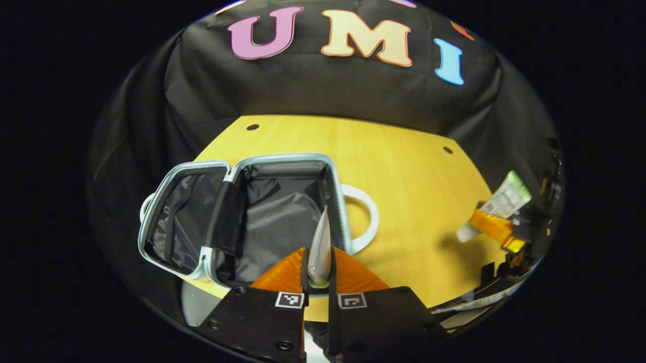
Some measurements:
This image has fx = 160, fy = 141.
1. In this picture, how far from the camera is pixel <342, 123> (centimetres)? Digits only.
63.1
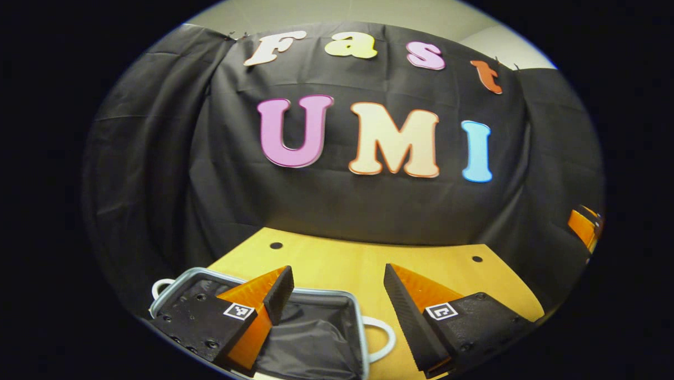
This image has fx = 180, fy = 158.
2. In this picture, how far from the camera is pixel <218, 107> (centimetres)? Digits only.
60.2
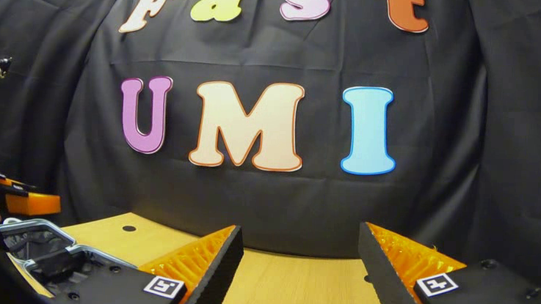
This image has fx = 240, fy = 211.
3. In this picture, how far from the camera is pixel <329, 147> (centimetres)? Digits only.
71.2
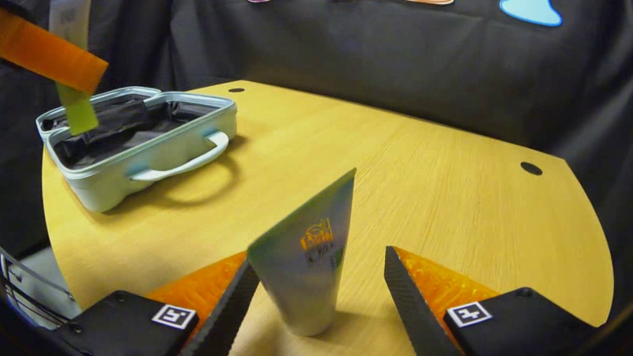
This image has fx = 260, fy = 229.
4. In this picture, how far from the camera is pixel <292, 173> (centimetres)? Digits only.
38.6
